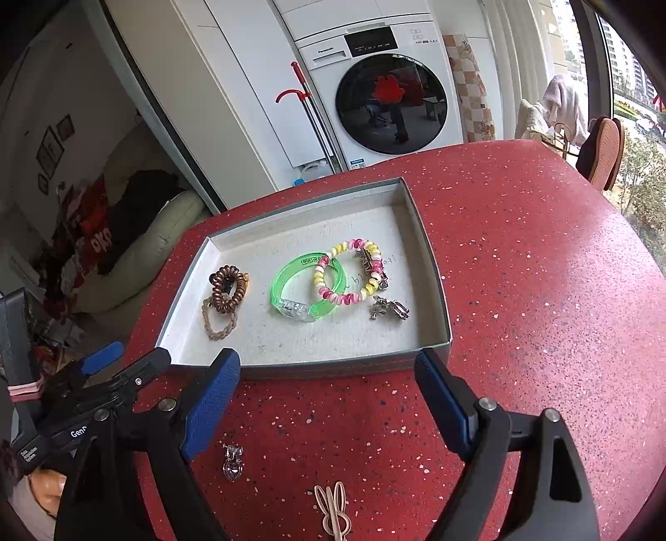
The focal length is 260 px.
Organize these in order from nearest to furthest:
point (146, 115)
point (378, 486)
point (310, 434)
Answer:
1. point (378, 486)
2. point (310, 434)
3. point (146, 115)

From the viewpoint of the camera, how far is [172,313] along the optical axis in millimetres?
275

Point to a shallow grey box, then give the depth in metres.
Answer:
[333,368], 0.171 metres

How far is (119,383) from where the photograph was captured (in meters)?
0.115

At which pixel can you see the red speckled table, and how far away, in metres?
(541, 271), 0.172 metres

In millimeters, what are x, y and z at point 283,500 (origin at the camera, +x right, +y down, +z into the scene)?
(-31, 159, 136)

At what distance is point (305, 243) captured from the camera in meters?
0.307

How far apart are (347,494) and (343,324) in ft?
0.453

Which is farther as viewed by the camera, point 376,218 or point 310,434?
point 376,218

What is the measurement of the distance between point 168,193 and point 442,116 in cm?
136.4

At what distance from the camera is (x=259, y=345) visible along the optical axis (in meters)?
0.234

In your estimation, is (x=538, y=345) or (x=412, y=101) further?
(x=412, y=101)

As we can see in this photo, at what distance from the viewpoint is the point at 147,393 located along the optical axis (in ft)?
0.823

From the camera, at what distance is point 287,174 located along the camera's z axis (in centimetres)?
112.4

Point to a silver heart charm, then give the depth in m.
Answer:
(234, 467), 0.160 m

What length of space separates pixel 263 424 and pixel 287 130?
1225mm

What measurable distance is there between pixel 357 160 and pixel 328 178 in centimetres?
82.9

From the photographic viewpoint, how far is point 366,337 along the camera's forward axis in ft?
0.657

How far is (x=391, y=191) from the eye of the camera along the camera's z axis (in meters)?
0.286

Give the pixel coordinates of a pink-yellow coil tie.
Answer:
(349, 271)

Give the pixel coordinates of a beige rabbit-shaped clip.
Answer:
[333, 509]

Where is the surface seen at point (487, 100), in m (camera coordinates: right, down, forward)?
(0.771, -0.877, 0.797)

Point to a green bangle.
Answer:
(299,287)
